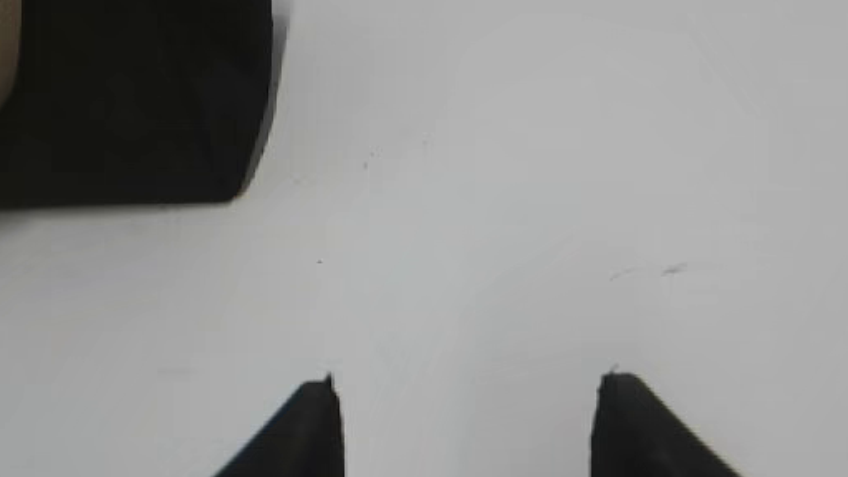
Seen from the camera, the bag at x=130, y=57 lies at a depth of 33.4 centimetres.
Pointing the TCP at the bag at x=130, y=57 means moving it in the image up.
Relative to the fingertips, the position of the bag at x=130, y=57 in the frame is higher.
